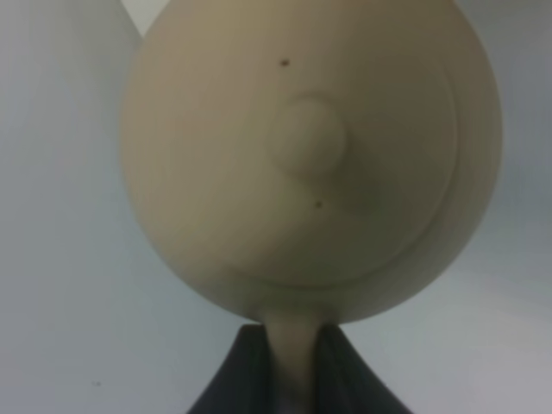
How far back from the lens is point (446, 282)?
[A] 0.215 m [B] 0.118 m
[A] 0.215 m
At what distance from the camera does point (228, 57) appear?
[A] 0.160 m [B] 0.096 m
[B] 0.096 m
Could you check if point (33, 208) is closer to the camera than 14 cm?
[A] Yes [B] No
[B] No
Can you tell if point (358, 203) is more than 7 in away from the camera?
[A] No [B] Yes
[A] No
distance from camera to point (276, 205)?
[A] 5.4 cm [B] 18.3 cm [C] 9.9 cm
[C] 9.9 cm
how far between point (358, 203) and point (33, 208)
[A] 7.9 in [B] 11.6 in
[A] 7.9 in
